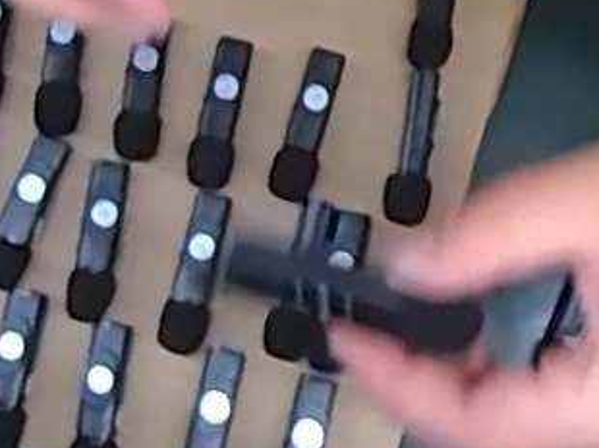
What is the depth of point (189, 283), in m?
0.461
